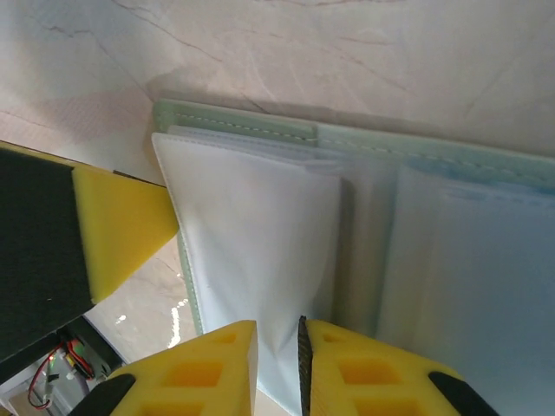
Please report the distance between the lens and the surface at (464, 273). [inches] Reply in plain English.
Measured from the camera, the surface at (464, 273) is 2.7 inches away.

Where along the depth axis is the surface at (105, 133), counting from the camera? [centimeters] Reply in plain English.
The surface at (105, 133) sits 13.4 centimeters from the camera.

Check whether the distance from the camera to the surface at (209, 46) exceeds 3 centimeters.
yes

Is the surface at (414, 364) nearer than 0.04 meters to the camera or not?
no

